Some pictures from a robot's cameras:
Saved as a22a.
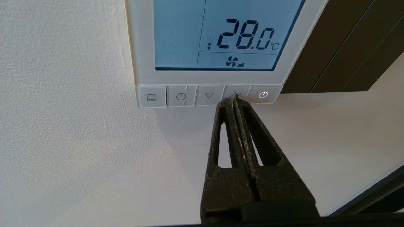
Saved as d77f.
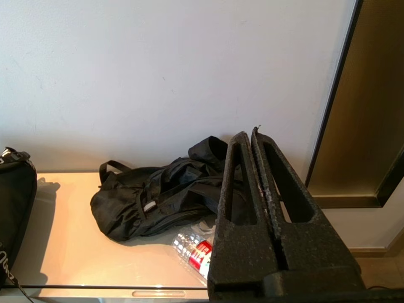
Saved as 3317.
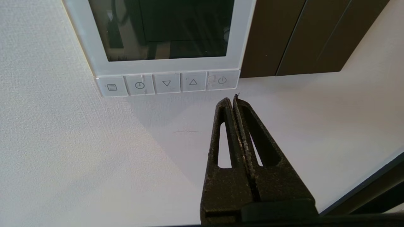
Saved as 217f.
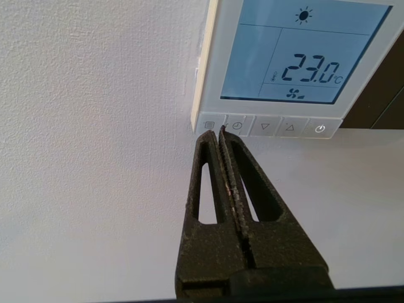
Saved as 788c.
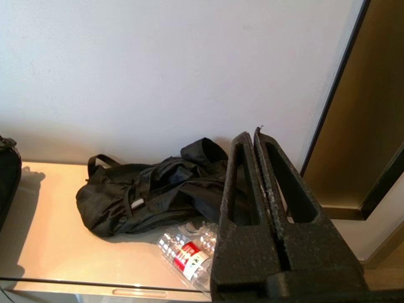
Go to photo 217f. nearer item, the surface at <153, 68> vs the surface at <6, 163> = the surface at <153, 68>
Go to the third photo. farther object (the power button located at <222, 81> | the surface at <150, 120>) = the surface at <150, 120>
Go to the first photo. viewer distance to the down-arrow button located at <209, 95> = 11 centimeters
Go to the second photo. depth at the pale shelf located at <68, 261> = 68 centimeters
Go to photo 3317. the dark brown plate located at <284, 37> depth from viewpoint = 12 centimeters
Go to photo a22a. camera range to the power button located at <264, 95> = 12 centimeters
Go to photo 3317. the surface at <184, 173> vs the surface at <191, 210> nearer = the surface at <184, 173>
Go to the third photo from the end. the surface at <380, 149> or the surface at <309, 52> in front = the surface at <309, 52>
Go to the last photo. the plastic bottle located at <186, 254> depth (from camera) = 59 centimeters
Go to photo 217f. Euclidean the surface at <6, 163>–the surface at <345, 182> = 26 centimeters
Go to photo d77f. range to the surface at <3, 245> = 58 centimeters
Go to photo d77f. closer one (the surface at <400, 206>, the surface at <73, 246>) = the surface at <73, 246>
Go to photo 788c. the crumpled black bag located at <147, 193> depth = 67 centimeters
